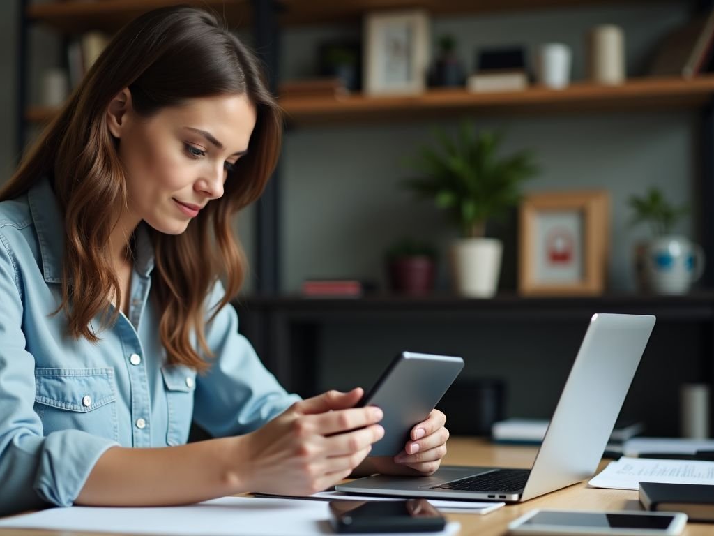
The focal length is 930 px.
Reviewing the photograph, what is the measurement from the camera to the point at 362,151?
2.74 meters

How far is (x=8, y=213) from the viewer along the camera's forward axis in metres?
1.22

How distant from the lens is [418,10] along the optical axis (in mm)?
2597

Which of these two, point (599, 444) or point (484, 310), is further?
point (484, 310)

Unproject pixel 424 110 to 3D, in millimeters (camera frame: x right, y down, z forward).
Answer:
(186, -435, 2570)

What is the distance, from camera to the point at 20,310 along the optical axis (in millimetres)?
1136

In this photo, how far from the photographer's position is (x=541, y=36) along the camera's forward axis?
2.63m

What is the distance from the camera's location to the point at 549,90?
2.38 meters

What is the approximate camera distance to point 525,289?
2471 millimetres

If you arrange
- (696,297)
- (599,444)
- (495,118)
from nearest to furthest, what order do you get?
(599,444) < (696,297) < (495,118)

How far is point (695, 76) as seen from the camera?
2.32 m

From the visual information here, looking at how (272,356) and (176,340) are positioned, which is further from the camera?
(272,356)

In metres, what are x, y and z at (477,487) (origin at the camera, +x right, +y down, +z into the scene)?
(0.14, 0.26, 1.09)

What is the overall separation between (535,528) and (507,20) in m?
2.06

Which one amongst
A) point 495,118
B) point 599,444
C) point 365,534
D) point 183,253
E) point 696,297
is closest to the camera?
point 365,534

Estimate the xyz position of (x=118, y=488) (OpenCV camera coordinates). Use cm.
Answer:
(-25, 23, 96)

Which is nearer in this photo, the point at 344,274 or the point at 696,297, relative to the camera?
the point at 696,297

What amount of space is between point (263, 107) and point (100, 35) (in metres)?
1.65

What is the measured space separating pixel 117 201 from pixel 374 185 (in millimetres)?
1520

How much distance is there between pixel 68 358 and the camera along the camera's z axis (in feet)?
3.98

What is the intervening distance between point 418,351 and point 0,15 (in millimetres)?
1788

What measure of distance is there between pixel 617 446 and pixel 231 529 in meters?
1.03

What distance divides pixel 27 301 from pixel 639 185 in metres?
1.86
